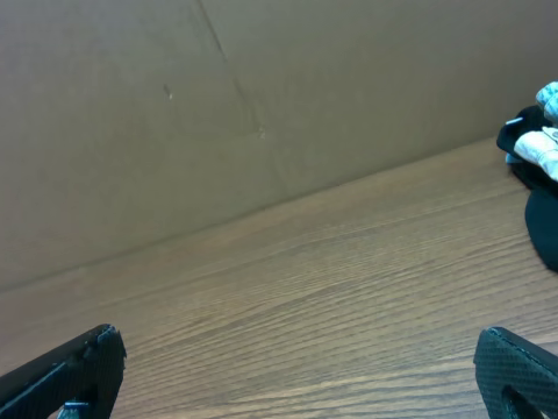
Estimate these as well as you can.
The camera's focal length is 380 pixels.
Q: Depth to the spot at pixel (208, 227), please.
A: approximately 0.690 metres
Q: How far off is the spot at pixel (442, 362) from whoever took this picture?
A: approximately 0.279 metres
Q: Between the spot at pixel (177, 374) and the spot at pixel (377, 161), which is at greater depth?
A: the spot at pixel (377, 161)
Q: what is distance between the spot at pixel (177, 374) and the spot at pixel (442, 362)
A: approximately 0.255 metres
Q: camera to the spot at pixel (315, 384) distance pls
A: approximately 0.308 metres
Q: Guess how far the spot at pixel (520, 300) is from the lens.
A: approximately 0.296 metres
